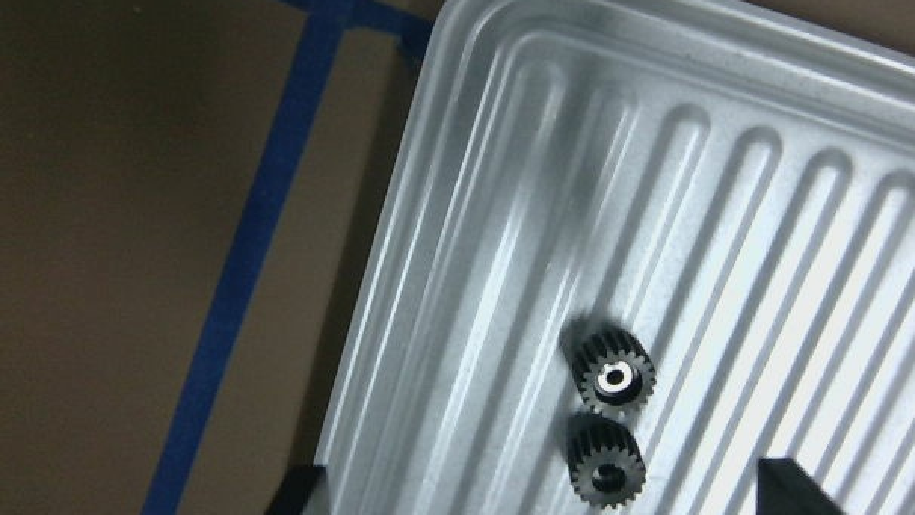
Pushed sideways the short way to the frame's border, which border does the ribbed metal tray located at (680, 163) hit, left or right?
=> Right
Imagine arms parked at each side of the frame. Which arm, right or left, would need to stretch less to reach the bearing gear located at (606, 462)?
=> Right
